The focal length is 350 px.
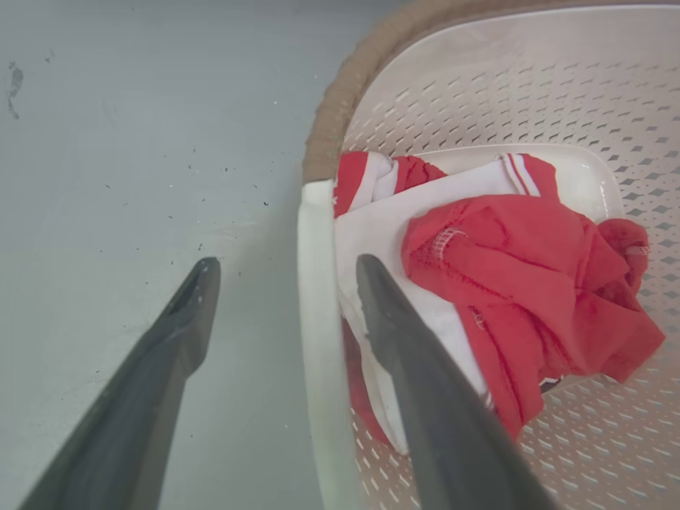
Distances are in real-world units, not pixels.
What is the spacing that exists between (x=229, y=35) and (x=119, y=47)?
0.094 meters

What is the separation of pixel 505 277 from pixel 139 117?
0.289 m

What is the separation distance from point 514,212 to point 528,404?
103 mm

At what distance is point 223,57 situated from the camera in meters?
0.275

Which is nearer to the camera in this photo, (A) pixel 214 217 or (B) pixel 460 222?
(B) pixel 460 222

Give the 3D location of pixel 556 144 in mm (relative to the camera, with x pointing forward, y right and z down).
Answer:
(263, 155, -80)

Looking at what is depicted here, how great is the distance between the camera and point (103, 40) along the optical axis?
0.260 m

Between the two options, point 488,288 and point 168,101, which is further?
point 168,101

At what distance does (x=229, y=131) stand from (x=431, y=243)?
191mm

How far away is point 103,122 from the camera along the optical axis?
0.260m

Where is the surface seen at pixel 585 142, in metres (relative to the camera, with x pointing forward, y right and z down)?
(0.258, 0.172, -0.080)

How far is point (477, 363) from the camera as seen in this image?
0.198 m

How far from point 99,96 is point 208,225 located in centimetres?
14.3

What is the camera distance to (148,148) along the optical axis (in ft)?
0.872

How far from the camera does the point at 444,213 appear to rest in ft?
0.610

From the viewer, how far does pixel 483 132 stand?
238 mm

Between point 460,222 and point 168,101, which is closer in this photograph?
point 460,222

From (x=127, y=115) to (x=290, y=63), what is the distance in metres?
0.142

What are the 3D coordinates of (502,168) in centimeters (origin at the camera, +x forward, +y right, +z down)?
(21.0, 9.3, -5.0)

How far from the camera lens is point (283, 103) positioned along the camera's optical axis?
0.282 m

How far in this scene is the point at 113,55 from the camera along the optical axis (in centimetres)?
26.1
